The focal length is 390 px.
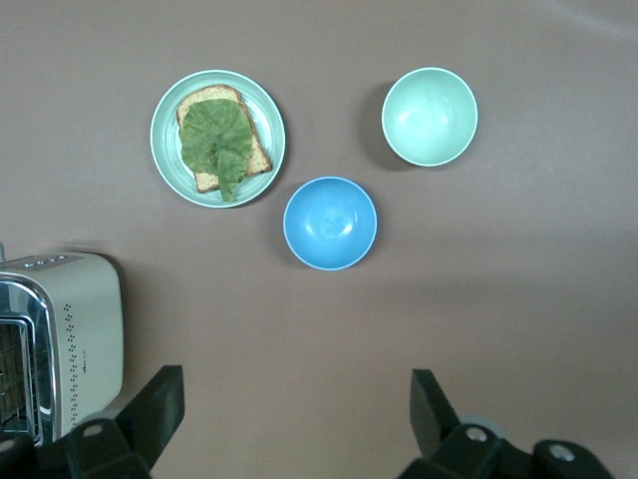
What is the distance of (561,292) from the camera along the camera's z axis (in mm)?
627

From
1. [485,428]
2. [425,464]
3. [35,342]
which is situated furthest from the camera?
[35,342]

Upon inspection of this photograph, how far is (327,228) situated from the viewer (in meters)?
0.600

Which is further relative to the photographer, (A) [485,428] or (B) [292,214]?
(B) [292,214]

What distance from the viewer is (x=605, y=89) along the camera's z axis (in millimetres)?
589

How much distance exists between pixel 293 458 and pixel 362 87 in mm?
621

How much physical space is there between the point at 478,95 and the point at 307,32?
0.276 m

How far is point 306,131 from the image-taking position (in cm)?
59.4

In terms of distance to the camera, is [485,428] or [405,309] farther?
[405,309]

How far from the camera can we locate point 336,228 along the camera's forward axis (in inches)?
23.59

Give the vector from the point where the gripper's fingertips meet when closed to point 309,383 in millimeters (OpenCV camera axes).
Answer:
(-11, 171, 479)

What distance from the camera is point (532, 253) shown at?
619 millimetres

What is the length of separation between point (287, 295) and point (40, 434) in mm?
361

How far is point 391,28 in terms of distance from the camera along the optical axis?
22.67 inches

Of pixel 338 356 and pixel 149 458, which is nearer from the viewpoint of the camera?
pixel 149 458

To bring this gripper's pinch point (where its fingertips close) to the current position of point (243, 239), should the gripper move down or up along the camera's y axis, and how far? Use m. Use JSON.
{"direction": "up", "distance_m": 0.068}

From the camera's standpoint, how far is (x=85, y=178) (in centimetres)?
59.8

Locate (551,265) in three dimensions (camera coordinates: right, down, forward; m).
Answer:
(0.372, 0.036, 0.622)

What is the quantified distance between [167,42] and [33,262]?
366 mm

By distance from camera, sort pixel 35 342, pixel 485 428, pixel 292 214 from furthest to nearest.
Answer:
pixel 292 214 → pixel 35 342 → pixel 485 428

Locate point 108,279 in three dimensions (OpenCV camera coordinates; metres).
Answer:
(-0.319, 0.054, 0.573)

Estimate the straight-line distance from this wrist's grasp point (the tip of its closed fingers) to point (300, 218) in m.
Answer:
0.435

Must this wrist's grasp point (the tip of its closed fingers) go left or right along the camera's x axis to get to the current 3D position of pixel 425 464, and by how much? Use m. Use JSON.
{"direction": "right", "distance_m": 0.033}

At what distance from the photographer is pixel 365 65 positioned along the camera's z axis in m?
0.582

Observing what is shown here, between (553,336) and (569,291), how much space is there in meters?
0.079

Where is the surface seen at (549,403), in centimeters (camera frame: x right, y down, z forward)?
(38.6, 27.1, 64.9)

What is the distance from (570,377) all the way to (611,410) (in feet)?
0.306
